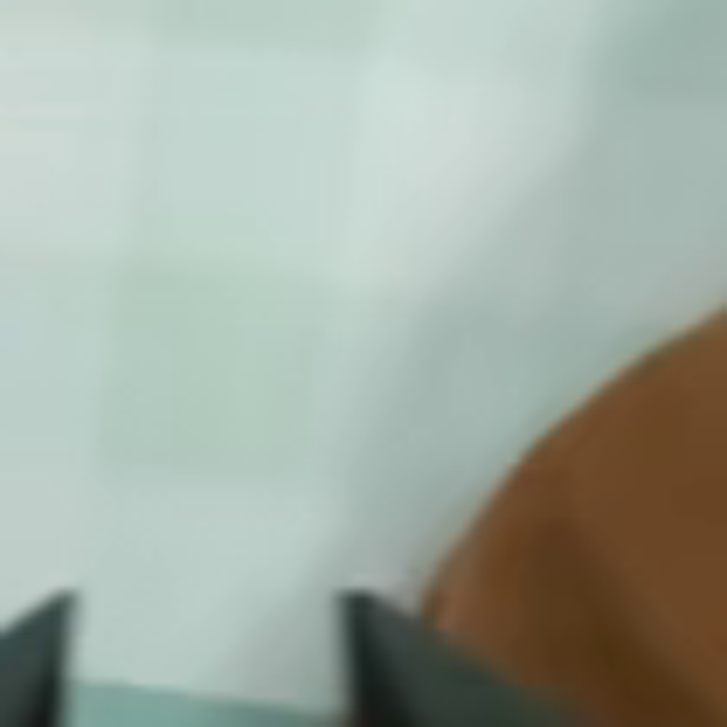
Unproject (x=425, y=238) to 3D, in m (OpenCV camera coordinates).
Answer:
(0.012, -0.023, 0.300)

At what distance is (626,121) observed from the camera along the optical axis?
0.976 ft

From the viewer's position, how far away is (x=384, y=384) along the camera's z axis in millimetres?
305

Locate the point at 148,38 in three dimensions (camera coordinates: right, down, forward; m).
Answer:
(-0.040, -0.061, 0.291)

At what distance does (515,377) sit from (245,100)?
7.3 cm

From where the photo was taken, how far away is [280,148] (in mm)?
296

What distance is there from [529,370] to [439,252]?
0.03m

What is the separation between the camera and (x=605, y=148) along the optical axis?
11.74 inches

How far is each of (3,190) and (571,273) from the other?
108 mm

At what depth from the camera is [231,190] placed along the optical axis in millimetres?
297

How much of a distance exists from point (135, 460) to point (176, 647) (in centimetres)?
3.8

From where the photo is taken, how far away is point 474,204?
0.981ft

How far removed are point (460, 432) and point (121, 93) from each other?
0.09 meters

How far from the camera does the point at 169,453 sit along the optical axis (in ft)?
1.01

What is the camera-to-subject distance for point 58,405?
30.5 centimetres

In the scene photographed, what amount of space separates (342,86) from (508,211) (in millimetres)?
39

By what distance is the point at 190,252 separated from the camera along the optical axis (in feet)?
0.98

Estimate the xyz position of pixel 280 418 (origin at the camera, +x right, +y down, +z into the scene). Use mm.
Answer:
(-16, 11, 306)
